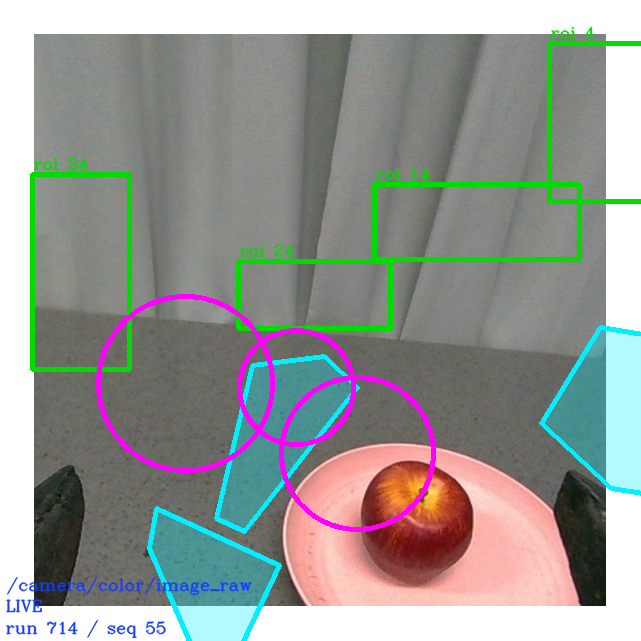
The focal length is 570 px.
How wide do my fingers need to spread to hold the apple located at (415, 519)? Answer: About 7.6 centimetres.
